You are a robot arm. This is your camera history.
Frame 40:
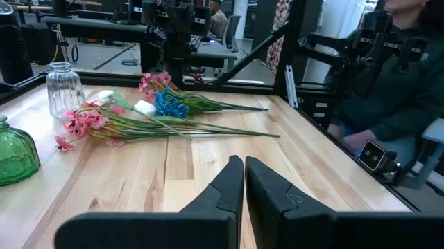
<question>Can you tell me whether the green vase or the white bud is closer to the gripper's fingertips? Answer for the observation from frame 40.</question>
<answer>The green vase.</answer>
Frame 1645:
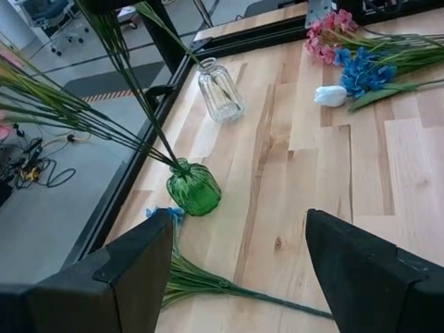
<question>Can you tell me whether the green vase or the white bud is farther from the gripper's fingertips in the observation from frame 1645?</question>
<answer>The white bud.</answer>
